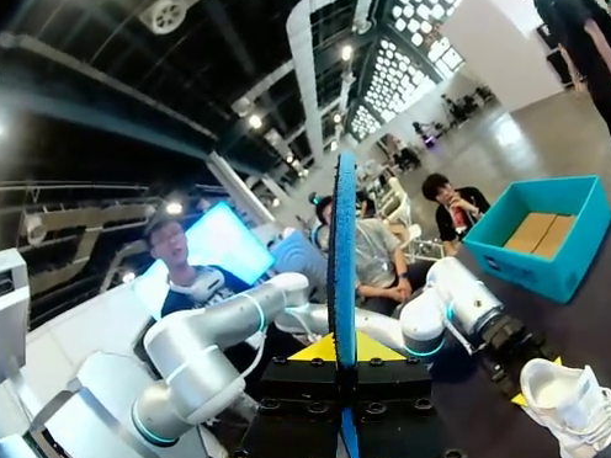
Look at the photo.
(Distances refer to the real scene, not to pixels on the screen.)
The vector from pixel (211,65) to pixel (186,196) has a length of 369.5 cm.
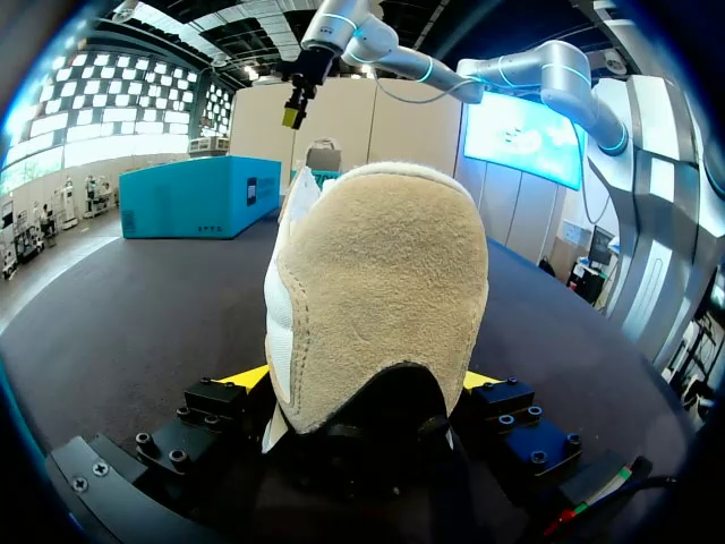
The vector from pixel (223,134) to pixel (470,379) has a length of 506.6 cm.
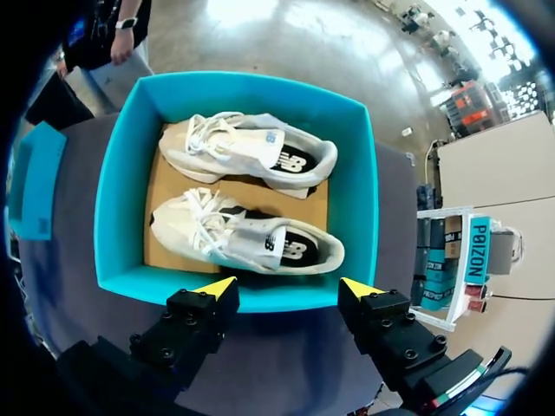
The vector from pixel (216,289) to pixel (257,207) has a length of 24.0 cm.
